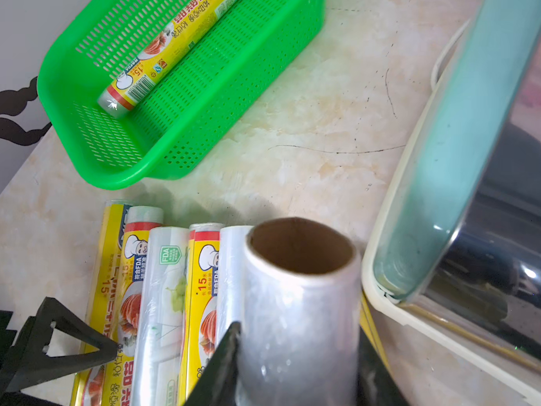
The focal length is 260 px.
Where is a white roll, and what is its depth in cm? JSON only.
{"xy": [163, 289], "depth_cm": 26.6}
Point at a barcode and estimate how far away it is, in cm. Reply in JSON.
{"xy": [142, 87], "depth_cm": 38.4}
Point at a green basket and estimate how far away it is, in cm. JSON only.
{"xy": [215, 85], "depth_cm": 25.4}
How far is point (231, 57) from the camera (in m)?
0.382
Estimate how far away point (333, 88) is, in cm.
32.7
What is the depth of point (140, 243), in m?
0.295
